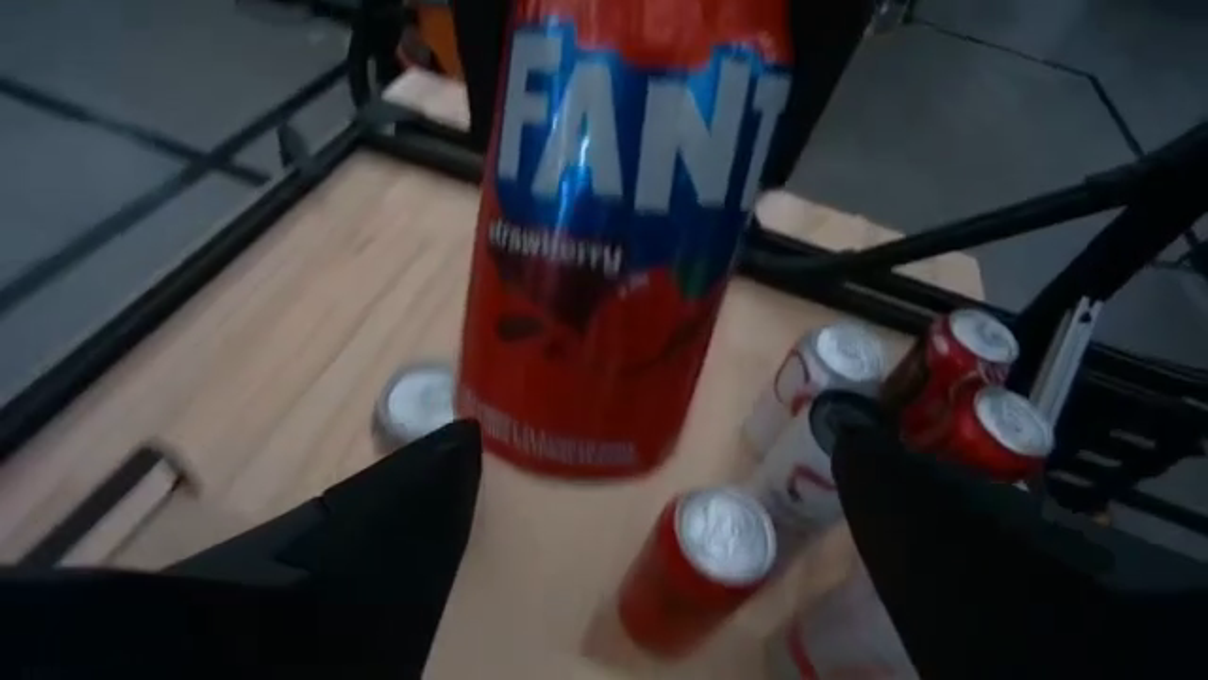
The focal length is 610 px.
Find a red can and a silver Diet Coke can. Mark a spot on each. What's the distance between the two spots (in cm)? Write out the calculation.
Red can: at (706, 558), depth ≈ 30.5 cm
Silver Diet Coke can: at (795, 490), depth ≈ 35.0 cm
Offset in the image plane ≈ 6.3 cm
Depth offset = 35.0 - 30.5 = 4.5 cm
Total distance = √(offset in the image plane² + depth offset²) = √(6.3² + 4.5²) = 7.7 cm
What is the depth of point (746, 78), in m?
0.118
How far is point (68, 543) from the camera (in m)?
0.198
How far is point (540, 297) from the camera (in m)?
0.140
